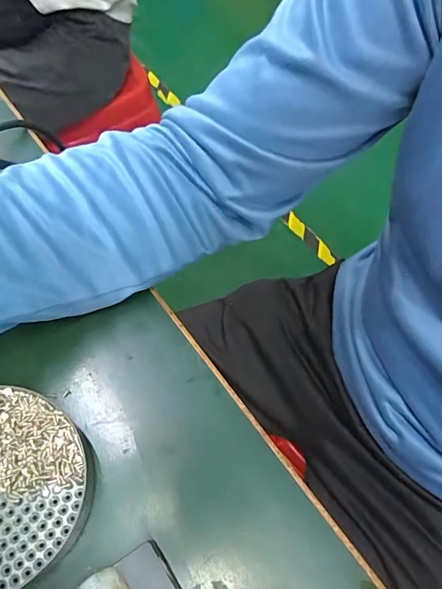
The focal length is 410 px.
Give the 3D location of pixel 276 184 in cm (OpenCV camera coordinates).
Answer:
(3.6, -6.8, 29.0)

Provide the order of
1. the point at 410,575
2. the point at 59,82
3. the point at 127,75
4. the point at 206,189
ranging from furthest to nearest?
the point at 127,75
the point at 59,82
the point at 410,575
the point at 206,189

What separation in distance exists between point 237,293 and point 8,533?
373 millimetres

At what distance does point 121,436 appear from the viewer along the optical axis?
0.805 ft

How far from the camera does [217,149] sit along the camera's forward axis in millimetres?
278

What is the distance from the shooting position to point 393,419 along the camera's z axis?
0.354 m

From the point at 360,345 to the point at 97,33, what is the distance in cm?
71.9

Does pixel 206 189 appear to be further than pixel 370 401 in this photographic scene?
No

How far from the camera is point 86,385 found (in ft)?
0.862

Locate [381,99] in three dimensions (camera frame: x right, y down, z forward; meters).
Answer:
(0.087, -0.102, 0.247)

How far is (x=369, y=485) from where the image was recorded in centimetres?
40.1

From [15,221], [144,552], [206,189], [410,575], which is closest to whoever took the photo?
[144,552]

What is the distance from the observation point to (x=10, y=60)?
0.746m

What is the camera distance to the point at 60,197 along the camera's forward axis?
0.242 meters

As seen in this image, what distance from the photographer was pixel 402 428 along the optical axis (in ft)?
1.144

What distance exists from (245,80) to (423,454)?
322 mm

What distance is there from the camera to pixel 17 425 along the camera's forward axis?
22.9 centimetres

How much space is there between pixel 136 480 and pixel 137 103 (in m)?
0.884

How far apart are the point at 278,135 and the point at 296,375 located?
10.89 inches

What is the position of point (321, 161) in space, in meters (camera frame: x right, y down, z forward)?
(0.063, -0.080, 0.280)

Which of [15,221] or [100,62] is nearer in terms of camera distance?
[15,221]

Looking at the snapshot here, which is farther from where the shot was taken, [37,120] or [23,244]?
[37,120]

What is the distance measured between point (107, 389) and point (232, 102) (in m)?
0.196
